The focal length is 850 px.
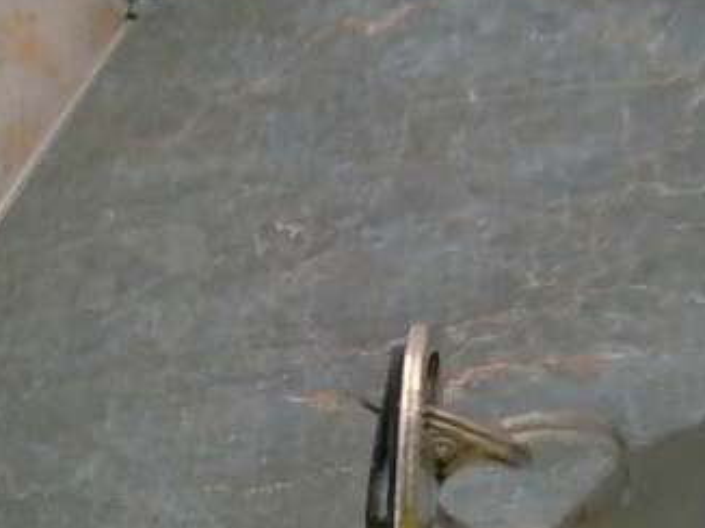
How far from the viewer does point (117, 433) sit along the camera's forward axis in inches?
20.51

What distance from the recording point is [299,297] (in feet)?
1.657

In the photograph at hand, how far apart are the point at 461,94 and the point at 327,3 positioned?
0.554 ft

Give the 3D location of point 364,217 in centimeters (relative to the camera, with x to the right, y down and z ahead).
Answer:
(0.8, -2.7, 51.3)

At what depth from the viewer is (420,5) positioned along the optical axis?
23.29 inches

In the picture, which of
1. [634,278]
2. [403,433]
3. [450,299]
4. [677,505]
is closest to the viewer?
[403,433]

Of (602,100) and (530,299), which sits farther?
(602,100)

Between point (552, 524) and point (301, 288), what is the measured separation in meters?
0.212

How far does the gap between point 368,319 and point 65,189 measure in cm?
32.8

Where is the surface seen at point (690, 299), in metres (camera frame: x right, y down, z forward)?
(0.159, 0.017, 0.386)

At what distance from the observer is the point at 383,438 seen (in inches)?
3.02

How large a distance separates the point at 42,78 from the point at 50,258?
0.243 m

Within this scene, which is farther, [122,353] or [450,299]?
[122,353]

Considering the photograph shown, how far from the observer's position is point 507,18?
0.542m

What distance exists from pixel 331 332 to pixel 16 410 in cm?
24.2

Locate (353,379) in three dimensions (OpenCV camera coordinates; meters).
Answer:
(0.001, 0.063, 0.455)

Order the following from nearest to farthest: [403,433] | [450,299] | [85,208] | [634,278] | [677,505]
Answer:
[403,433]
[677,505]
[634,278]
[450,299]
[85,208]

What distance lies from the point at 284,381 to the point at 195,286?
0.111m

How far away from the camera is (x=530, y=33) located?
0.525 m

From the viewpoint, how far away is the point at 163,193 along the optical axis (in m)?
0.621

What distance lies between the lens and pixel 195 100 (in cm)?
66.1

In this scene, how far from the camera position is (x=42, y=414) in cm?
56.2

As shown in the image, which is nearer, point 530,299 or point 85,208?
point 530,299
